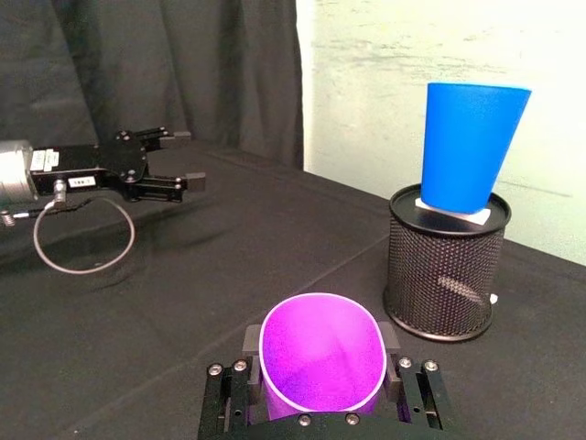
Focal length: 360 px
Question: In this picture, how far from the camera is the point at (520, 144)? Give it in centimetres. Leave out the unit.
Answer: 62.3

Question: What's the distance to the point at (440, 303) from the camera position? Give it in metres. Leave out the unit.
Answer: 0.262

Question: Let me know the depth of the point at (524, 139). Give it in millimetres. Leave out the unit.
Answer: 616

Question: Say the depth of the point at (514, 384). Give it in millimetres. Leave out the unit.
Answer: 242

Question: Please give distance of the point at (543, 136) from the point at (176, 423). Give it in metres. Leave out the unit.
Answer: 0.669

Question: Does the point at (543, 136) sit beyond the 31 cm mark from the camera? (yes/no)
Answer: Yes.

